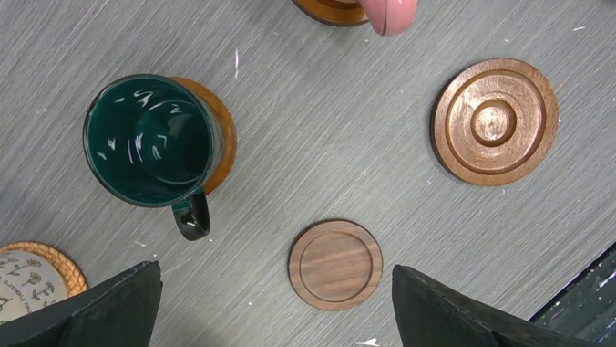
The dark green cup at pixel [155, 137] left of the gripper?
yes
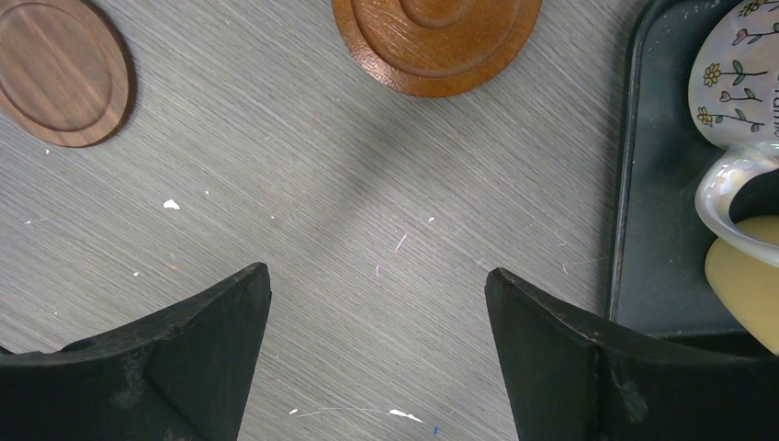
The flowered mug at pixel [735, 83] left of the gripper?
no
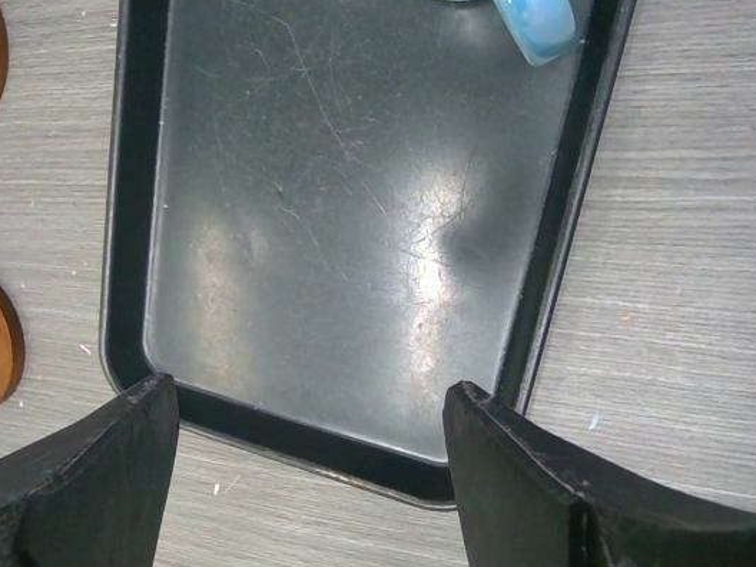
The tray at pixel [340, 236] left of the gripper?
no
